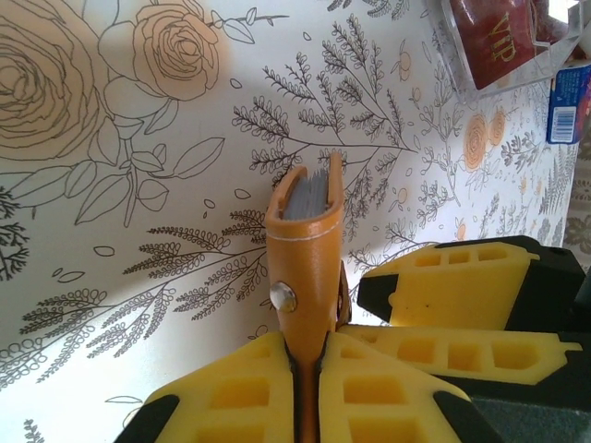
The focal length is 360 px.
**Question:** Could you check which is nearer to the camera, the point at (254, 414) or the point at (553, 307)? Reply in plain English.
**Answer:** The point at (254, 414) sits closer.

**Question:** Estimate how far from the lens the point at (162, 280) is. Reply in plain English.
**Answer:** Approximately 113 mm.

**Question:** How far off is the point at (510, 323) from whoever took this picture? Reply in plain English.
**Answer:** Around 135 mm.

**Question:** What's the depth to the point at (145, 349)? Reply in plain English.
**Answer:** It's 114 mm away.

